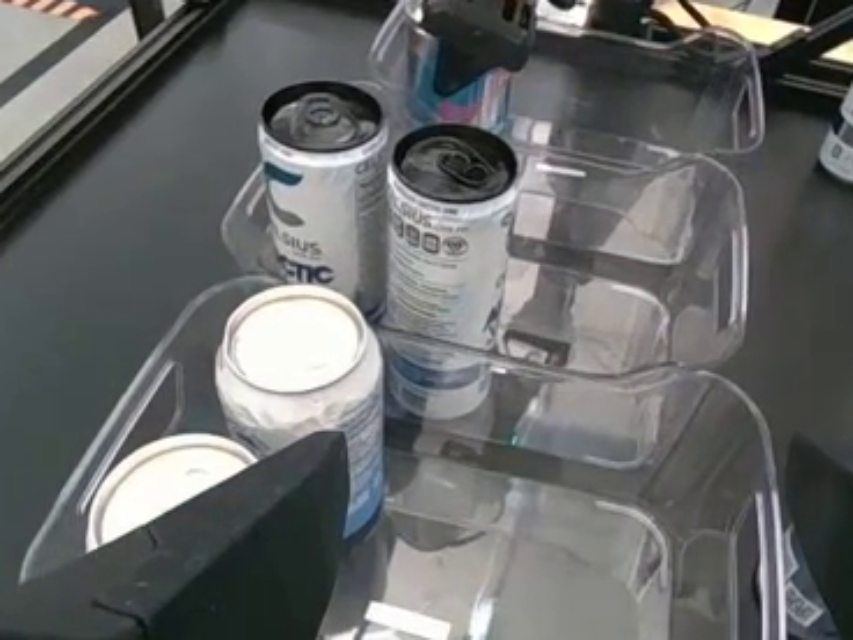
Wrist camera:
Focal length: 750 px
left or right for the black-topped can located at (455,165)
Left
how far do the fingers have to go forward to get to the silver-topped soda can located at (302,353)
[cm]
17.2 centimetres
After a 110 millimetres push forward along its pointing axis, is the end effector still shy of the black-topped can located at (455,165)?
Yes
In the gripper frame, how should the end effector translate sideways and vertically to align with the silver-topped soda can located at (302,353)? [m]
Left by 0.091 metres, down by 0.049 metres
